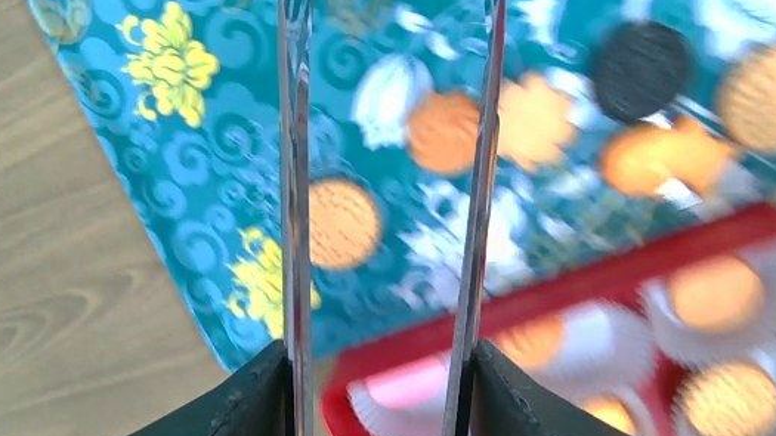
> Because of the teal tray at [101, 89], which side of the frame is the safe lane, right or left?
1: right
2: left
1
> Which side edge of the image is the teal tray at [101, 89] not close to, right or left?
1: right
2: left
1
